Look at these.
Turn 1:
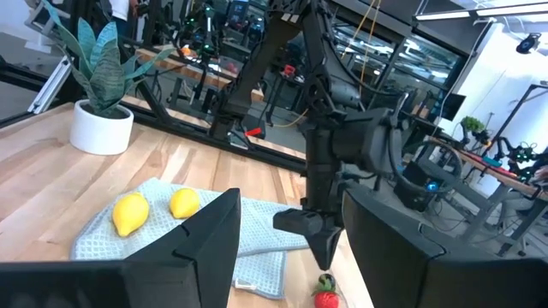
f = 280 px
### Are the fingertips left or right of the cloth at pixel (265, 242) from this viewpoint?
right

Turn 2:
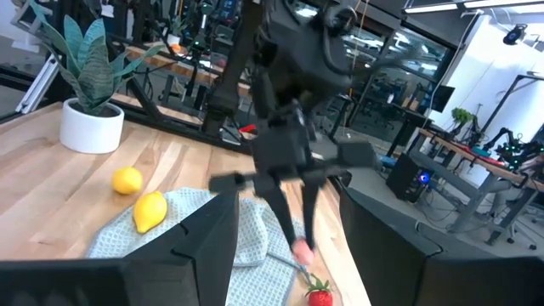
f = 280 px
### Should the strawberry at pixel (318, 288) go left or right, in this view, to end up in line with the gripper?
left

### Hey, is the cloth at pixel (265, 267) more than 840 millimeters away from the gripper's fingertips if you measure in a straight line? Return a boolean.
false

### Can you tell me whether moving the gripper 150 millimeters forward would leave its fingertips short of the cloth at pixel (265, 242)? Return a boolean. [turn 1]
true

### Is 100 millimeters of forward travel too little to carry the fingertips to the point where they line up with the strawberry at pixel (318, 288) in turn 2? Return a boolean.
true

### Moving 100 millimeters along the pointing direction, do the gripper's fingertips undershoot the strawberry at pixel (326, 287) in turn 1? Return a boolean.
true

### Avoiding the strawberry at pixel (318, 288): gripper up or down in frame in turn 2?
up

